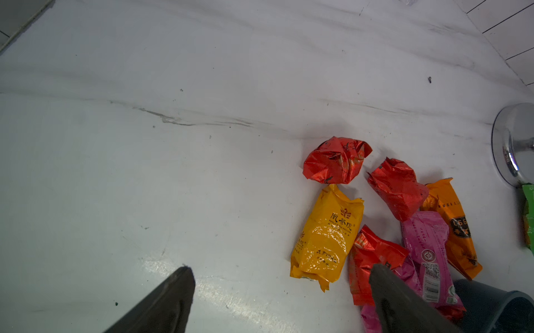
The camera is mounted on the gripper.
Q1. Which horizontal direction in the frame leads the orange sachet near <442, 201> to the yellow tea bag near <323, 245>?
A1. Left.

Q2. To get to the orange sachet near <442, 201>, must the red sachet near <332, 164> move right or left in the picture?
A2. Right.

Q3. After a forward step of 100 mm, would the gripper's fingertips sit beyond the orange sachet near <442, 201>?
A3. No.

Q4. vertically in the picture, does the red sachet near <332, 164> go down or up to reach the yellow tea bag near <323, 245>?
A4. Down.

